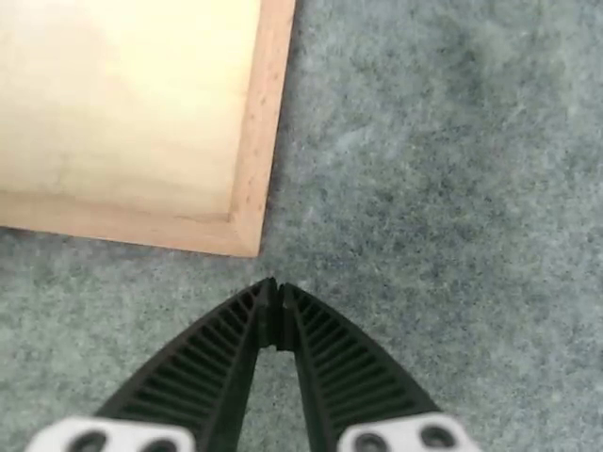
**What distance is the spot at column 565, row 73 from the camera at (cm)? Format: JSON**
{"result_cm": 15.6}

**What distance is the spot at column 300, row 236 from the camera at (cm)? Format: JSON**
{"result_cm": 14.0}

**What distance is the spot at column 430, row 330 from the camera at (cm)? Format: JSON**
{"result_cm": 15.0}

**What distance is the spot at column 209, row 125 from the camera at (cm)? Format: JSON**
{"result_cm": 13.3}

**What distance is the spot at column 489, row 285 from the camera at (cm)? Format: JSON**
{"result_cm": 15.4}

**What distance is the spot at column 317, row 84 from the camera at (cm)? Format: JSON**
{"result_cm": 13.9}

